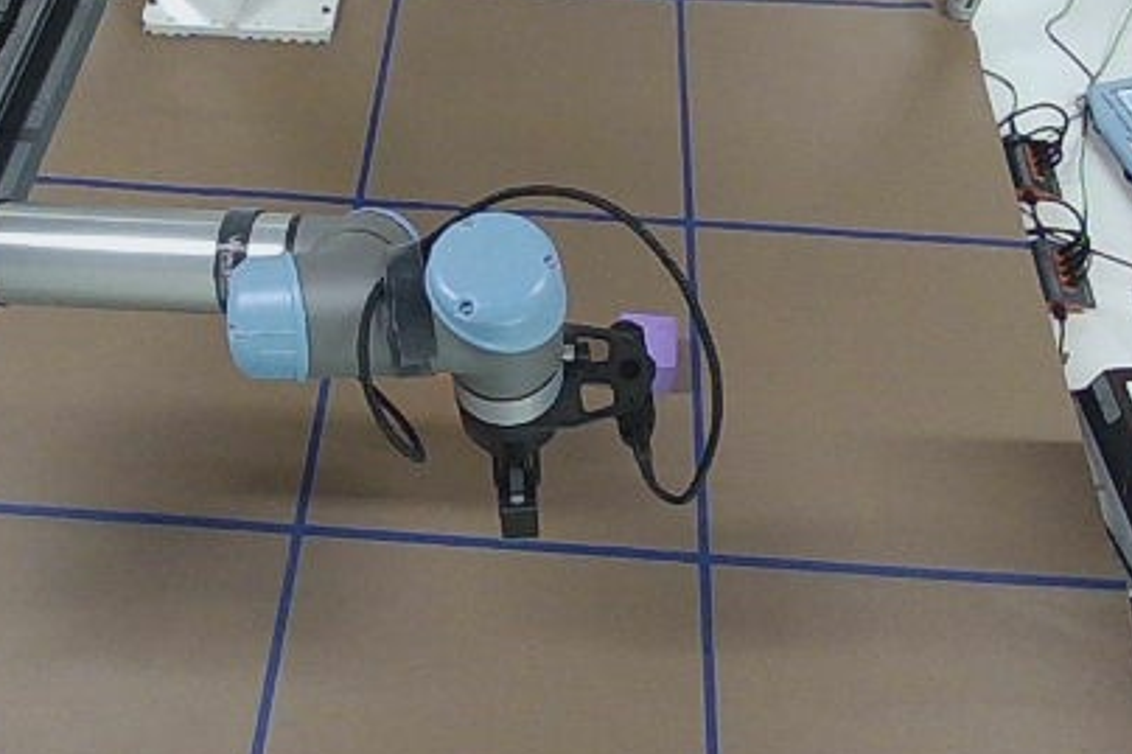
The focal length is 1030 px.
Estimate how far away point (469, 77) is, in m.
1.37
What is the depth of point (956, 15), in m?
1.42
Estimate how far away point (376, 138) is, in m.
1.31
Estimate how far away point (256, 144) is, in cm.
130.2
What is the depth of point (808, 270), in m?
1.20
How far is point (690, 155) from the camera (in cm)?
129.6
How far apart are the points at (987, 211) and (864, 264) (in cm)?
18.0
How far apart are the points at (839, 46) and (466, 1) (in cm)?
51.4
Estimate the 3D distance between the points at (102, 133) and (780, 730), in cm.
101.7
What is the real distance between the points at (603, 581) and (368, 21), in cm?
81.7
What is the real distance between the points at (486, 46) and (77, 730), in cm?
91.9
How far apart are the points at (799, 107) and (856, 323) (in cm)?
32.6
